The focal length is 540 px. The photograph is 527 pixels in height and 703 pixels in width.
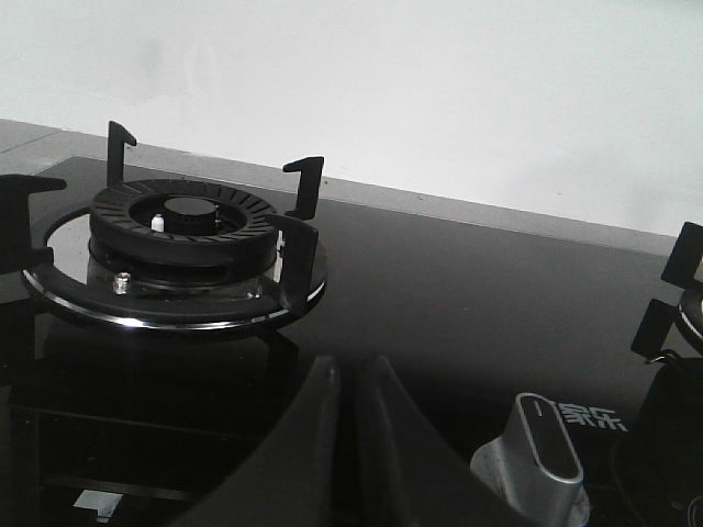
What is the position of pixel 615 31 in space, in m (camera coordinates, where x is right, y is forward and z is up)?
(0.263, 0.547, 0.210)

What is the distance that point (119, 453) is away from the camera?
199mm

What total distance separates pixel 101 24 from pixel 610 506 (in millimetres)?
569

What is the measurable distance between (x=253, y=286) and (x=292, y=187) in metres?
0.245

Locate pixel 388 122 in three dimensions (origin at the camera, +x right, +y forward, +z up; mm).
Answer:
(38, 575, 127)

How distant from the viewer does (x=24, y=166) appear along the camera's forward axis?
1.520 feet

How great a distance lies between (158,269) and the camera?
0.291 meters

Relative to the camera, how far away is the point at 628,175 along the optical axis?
1.974 feet

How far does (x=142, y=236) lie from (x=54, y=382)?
3.44 inches

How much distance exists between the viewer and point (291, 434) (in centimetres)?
8.0

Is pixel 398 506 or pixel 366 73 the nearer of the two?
pixel 398 506

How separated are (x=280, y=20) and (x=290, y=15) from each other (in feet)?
0.035

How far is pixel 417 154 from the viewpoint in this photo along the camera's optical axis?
0.588 meters

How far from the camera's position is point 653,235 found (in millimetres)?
611

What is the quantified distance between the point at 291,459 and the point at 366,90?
1.721ft

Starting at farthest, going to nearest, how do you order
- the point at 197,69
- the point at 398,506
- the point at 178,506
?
the point at 197,69, the point at 178,506, the point at 398,506

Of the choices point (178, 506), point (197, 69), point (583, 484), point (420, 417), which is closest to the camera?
point (420, 417)

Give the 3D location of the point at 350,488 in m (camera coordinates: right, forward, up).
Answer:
(0.000, 0.158, -0.071)

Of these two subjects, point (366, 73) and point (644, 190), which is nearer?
point (366, 73)

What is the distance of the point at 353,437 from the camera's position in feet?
0.573

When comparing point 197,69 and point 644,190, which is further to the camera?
point 644,190

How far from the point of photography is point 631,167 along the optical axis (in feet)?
1.964

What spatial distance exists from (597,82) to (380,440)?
577 mm
